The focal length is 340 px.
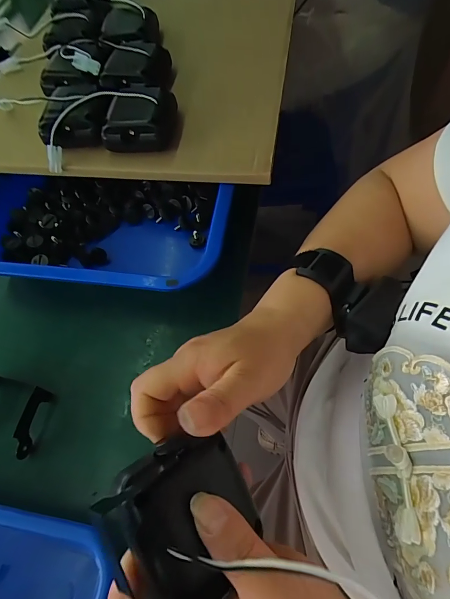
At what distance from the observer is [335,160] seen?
101.9 centimetres

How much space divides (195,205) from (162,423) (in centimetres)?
23.3

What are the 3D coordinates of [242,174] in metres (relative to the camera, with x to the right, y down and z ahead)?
(0.016, -0.113, 0.311)

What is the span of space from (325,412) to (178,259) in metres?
0.221

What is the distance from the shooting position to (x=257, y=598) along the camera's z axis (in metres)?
0.146

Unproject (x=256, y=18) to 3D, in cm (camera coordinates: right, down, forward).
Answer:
(4.9, -43.1, 52.8)

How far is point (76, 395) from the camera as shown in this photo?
29.8 centimetres

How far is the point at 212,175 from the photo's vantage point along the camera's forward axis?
1.043ft

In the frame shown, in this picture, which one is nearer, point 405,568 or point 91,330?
point 405,568

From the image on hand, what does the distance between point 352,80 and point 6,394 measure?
103.4 centimetres

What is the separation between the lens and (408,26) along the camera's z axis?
0.801 meters

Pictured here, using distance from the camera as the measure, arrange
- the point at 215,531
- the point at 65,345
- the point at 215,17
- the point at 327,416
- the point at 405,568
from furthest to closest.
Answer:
the point at 215,17, the point at 327,416, the point at 65,345, the point at 405,568, the point at 215,531

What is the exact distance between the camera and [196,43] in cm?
61.2

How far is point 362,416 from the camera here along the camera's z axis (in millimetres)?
261

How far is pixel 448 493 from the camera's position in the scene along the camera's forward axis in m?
0.172

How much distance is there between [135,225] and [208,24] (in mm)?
420

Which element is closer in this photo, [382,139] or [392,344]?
[392,344]

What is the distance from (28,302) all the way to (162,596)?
0.292 metres

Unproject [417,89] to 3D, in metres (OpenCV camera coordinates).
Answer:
(0.647, -0.706, 1.157)

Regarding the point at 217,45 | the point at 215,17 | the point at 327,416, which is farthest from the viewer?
the point at 217,45

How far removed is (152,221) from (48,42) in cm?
27.6

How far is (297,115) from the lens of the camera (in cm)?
90.1
